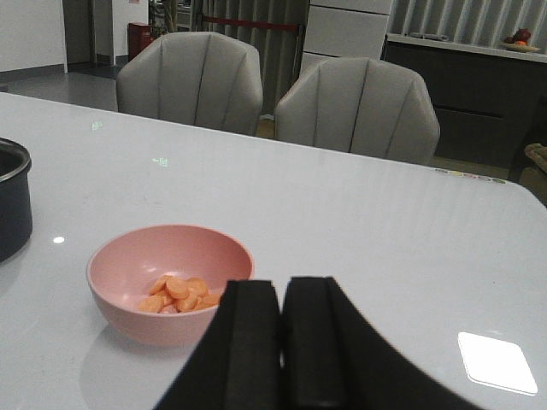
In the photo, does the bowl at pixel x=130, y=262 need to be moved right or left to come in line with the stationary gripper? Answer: right
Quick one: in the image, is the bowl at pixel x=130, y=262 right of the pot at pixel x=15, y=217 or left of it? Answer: right
